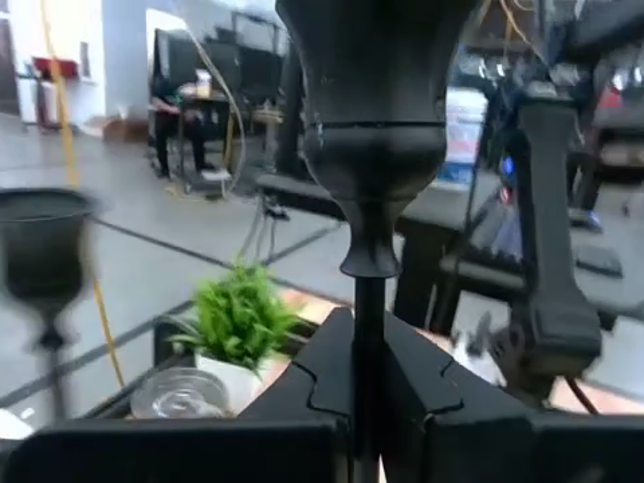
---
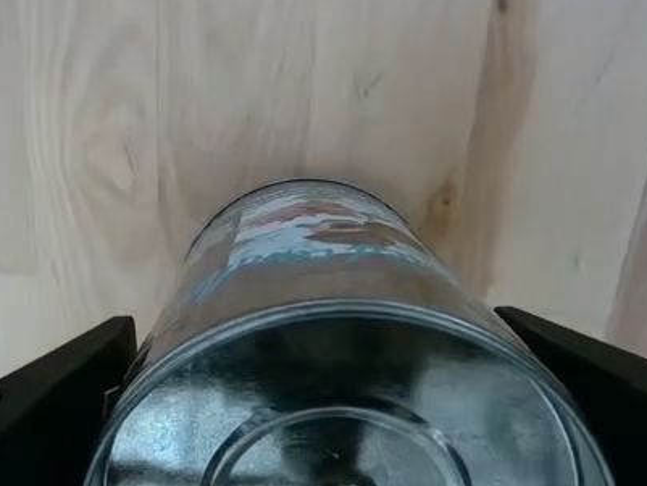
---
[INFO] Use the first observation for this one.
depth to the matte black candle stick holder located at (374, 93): 0.074 m
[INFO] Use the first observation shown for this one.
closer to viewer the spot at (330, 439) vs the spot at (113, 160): the spot at (330, 439)
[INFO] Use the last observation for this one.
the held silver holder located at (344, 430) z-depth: 0.068 m
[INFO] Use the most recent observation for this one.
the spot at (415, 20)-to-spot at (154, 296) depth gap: 0.032 m
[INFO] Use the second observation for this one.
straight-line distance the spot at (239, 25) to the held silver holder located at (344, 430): 0.116 m
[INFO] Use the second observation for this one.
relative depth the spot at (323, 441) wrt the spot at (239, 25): -0.075 m
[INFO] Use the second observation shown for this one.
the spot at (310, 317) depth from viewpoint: 0.064 m
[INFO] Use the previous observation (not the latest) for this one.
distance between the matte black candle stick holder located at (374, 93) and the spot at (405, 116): 0.007 m
